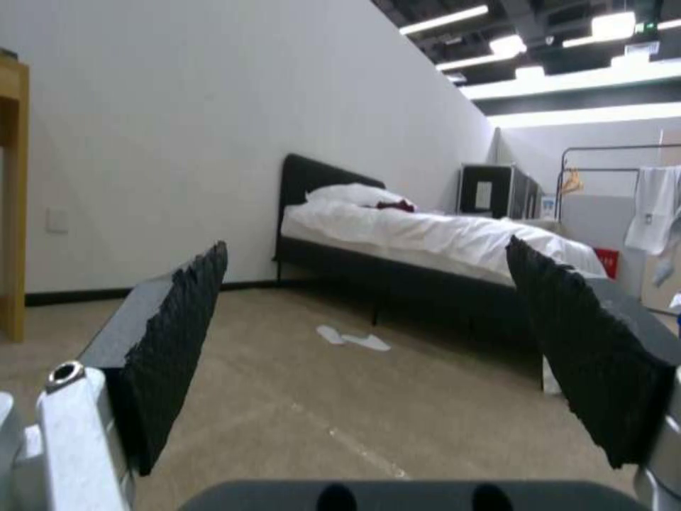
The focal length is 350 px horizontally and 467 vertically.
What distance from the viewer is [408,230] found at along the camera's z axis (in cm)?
199.7

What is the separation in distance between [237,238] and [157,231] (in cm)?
55.1

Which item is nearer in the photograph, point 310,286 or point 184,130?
point 184,130

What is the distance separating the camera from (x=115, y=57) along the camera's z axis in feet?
6.048

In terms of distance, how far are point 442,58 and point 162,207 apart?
7316 millimetres

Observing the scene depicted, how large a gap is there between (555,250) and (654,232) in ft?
8.608

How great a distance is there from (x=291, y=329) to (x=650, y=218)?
350.1 centimetres

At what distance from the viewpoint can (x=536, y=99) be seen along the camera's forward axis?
7.652 meters

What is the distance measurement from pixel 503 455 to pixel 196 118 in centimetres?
213.7

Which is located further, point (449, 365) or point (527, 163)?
point (527, 163)

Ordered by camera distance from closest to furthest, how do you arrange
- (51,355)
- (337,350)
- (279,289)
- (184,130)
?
(51,355)
(337,350)
(184,130)
(279,289)

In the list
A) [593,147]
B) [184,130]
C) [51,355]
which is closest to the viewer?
[51,355]

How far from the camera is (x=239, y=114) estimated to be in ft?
7.927

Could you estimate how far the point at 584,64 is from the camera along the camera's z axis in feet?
23.275

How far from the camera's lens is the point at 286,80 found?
8.799ft

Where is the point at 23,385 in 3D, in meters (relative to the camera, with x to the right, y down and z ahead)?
(-0.965, 0.302, 1.033)

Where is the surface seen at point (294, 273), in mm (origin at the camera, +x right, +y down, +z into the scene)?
(-404, 132, 2899)

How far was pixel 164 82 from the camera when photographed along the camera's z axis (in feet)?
6.681

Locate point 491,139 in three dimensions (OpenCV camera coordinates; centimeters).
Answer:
(265.6, -151.1, 614.2)

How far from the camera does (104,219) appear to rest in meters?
1.861

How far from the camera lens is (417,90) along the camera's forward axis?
13.604 feet

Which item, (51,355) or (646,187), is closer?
(51,355)

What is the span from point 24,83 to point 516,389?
214.6 centimetres
